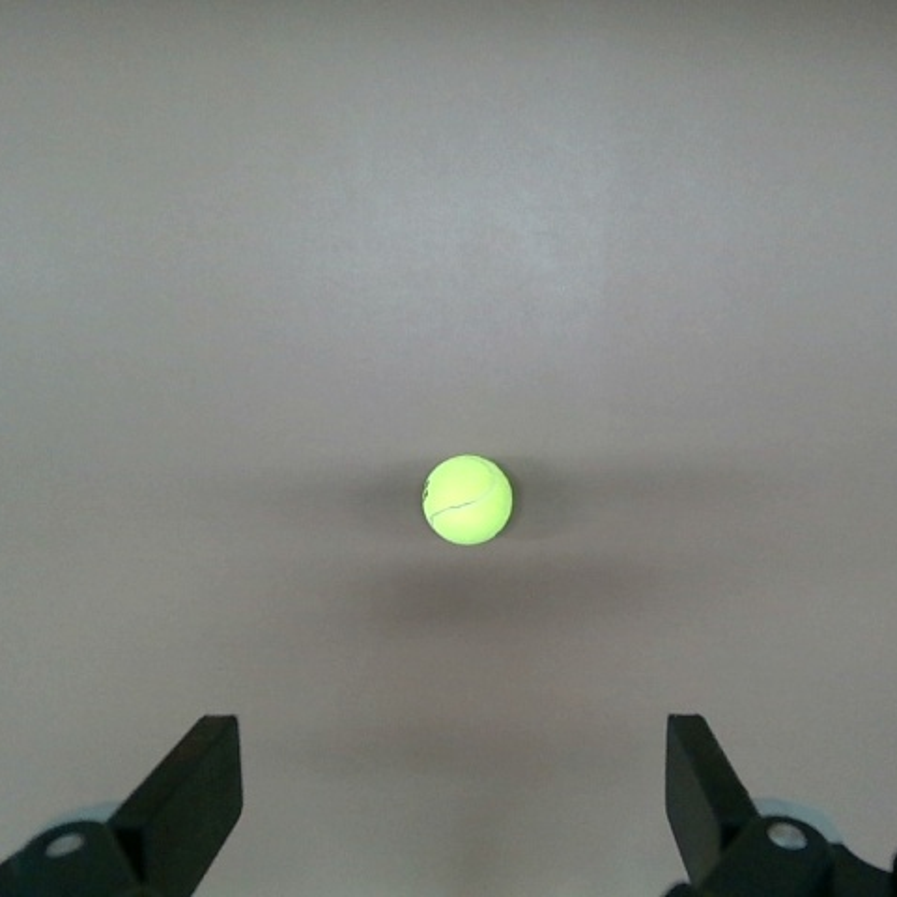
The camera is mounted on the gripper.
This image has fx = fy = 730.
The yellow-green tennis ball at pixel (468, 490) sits 0.338 m from the gripper's fingertips.
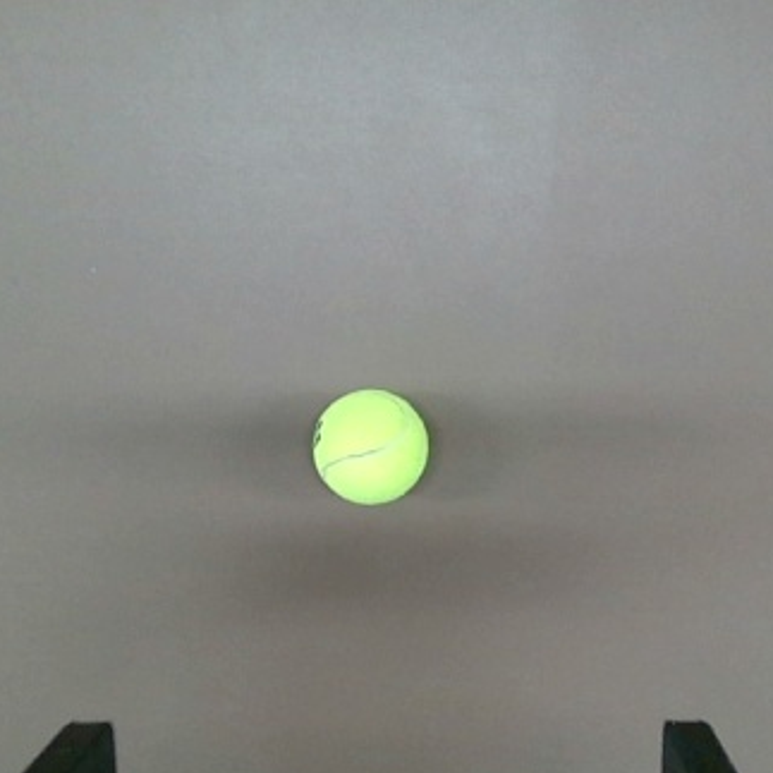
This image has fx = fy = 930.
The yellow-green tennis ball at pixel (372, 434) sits 0.339 m from the gripper's fingertips.
